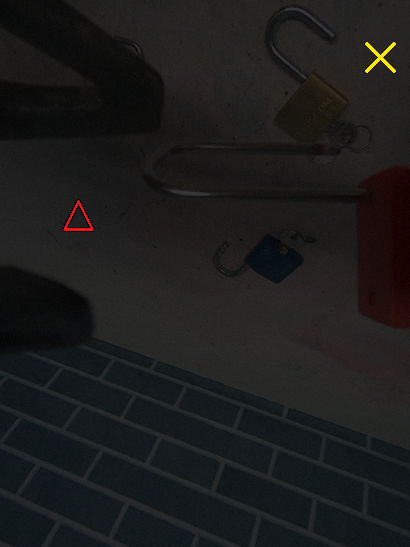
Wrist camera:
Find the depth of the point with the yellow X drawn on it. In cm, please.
16.3 cm
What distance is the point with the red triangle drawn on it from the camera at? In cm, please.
36.0 cm
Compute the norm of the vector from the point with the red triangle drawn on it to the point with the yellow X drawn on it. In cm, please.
29.5 cm
